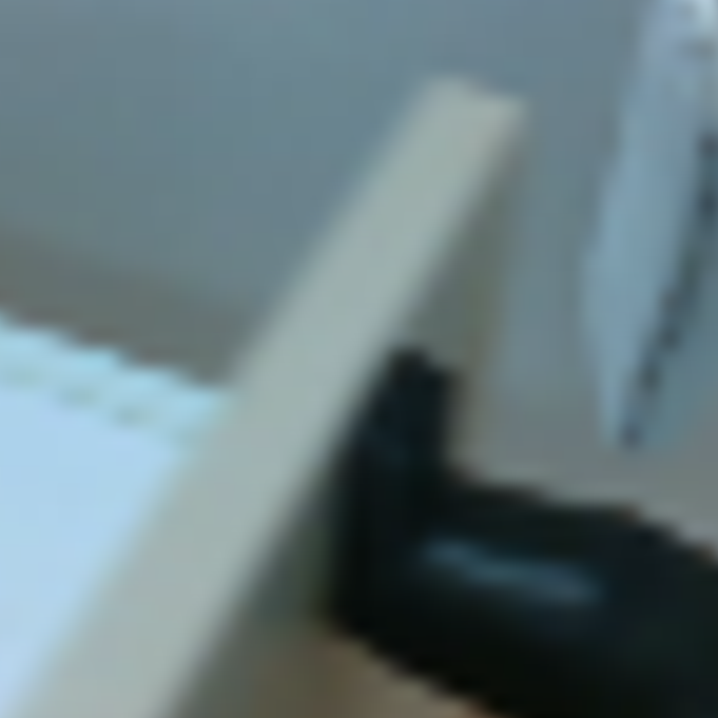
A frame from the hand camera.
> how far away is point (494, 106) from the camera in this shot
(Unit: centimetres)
32.0
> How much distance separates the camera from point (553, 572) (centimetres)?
27.1
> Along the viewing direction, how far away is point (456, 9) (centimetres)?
42.3
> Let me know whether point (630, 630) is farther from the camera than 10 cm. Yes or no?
yes
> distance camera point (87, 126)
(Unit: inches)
18.4
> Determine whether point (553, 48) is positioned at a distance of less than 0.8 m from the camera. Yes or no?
yes
